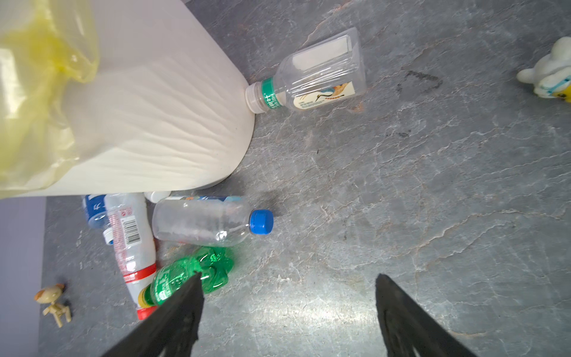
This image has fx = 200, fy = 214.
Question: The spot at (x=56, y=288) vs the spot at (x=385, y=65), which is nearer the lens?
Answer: The spot at (x=385, y=65).

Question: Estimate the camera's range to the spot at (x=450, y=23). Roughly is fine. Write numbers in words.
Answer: Two hundred forty-five millimetres.

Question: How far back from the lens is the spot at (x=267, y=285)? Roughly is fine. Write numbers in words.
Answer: Two hundred ninety-one millimetres.

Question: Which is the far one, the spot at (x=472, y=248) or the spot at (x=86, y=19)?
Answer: The spot at (x=472, y=248).

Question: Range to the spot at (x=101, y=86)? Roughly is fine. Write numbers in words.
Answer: One hundred twenty-nine millimetres.

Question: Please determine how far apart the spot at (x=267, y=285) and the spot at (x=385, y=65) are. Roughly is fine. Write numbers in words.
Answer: Three hundred twenty-nine millimetres.

